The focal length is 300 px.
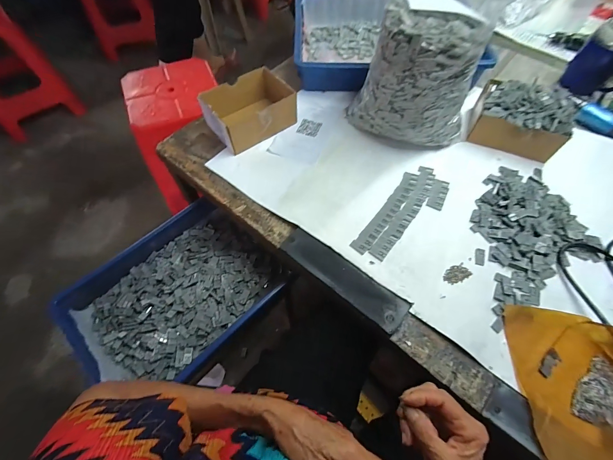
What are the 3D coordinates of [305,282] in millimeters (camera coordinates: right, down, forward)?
(-3, 100, 578)

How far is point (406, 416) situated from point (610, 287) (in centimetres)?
42.3

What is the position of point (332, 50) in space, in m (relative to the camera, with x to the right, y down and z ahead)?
(0.066, -0.463, 0.777)

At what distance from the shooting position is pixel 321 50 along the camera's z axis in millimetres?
774

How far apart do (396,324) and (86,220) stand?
1431mm

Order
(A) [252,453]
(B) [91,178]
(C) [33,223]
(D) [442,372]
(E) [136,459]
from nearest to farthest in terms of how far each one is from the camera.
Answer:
(E) [136,459] < (A) [252,453] < (D) [442,372] < (C) [33,223] < (B) [91,178]

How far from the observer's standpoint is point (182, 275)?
24.66 inches

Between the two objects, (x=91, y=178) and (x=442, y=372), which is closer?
(x=442, y=372)

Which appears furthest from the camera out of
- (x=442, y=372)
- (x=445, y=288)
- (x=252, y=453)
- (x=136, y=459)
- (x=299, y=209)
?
(x=299, y=209)

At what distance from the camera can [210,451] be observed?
0.235 m

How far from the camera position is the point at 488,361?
0.422m

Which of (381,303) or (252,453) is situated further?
(381,303)

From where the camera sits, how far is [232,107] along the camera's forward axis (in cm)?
63.1

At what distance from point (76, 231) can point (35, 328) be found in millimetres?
407

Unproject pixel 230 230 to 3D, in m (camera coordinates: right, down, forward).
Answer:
(-0.174, 0.000, 0.692)

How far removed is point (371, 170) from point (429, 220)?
0.492ft

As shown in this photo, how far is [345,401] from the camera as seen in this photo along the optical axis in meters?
0.534

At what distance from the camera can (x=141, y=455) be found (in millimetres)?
208

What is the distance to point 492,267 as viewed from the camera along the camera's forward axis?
0.488 m

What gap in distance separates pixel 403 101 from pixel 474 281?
1.051 ft

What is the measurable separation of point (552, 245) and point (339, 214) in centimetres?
35.4

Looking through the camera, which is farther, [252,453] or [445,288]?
[445,288]

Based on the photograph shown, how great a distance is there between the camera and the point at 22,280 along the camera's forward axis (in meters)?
1.228
